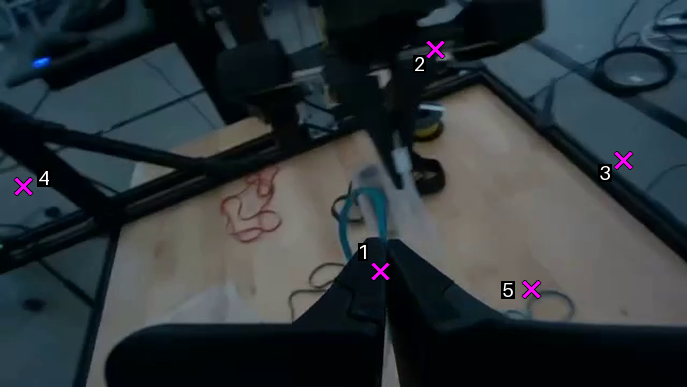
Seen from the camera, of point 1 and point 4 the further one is point 4.
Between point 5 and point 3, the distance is 4.1 feet.
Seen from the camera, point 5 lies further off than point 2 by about 0.6 feet.
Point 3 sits 4.3 feet from the camera.
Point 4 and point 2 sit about 9.5 feet from each other.
